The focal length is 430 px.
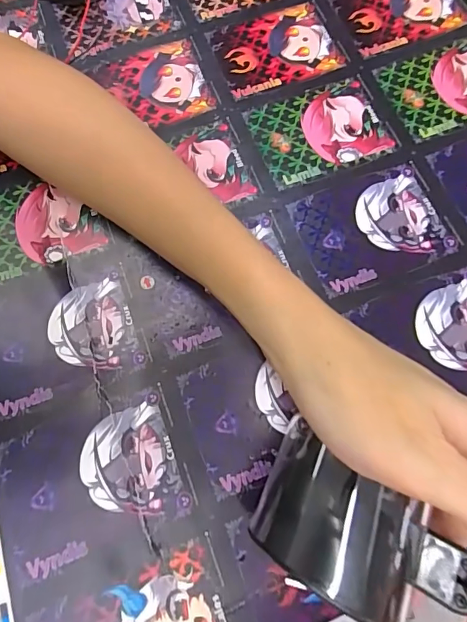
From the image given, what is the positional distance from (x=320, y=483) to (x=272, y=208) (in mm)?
135

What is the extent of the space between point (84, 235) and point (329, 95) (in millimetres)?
178

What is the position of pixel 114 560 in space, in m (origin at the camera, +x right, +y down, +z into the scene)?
(-0.056, 0.103, 0.218)

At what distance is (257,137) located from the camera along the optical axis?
0.820 ft

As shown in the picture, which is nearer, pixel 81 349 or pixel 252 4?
pixel 81 349

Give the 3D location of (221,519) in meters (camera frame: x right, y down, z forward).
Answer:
(-0.010, 0.089, 0.230)

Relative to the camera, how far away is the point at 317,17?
26.2 centimetres

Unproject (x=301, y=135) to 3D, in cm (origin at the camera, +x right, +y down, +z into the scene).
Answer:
(4.1, -11.2, 25.4)

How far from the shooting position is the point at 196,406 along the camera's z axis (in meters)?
0.23

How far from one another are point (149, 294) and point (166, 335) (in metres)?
0.02

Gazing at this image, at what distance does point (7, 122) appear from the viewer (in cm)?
18.5

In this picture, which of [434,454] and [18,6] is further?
[18,6]

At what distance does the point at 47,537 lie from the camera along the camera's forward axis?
0.21 metres

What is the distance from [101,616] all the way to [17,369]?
108 millimetres

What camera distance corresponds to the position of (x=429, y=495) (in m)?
0.17

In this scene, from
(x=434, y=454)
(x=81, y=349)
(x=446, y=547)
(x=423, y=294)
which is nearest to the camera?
(x=434, y=454)

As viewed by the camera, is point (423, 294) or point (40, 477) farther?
point (423, 294)

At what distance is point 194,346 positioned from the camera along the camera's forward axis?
0.24 meters

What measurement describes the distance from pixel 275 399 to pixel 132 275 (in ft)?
0.32

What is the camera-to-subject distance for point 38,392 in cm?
21.9

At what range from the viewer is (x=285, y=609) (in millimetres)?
230

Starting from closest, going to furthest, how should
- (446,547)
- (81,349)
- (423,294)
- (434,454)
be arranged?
(434,454) → (446,547) → (81,349) → (423,294)

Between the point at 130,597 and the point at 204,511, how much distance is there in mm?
45
